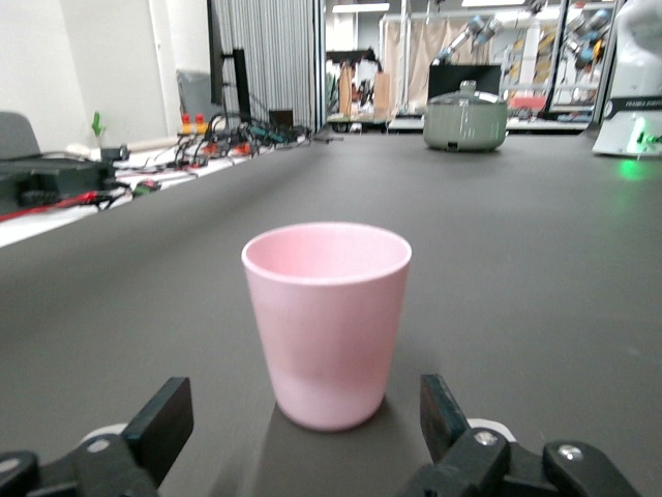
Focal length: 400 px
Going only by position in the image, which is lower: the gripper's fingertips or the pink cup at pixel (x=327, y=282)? the gripper's fingertips
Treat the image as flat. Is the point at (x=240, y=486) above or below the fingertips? below
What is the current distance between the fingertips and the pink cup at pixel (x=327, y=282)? 53 mm
